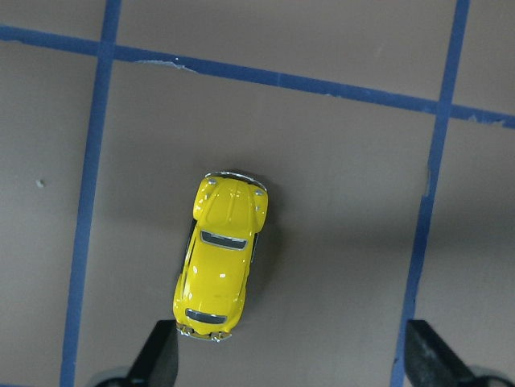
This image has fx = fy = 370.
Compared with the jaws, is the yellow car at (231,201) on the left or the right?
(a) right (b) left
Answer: b
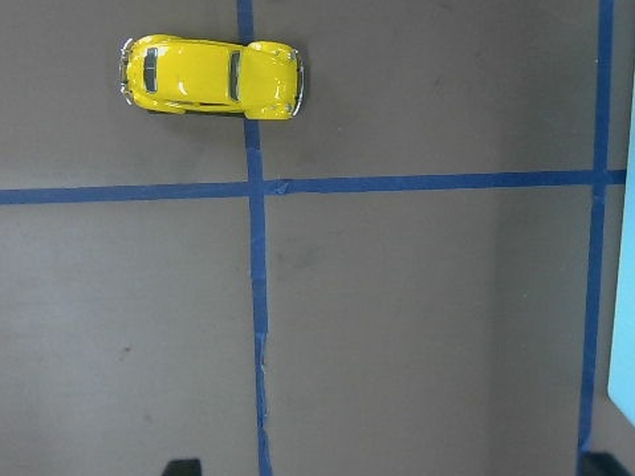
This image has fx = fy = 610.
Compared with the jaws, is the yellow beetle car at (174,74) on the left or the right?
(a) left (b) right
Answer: a
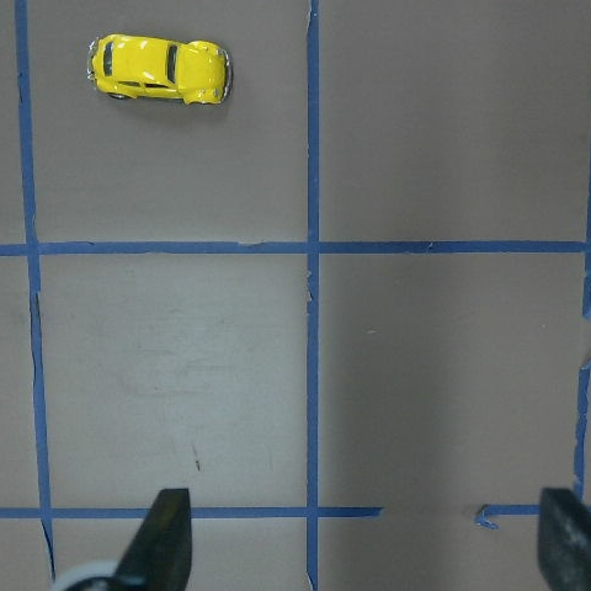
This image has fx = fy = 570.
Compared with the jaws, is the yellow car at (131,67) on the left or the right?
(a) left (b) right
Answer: a
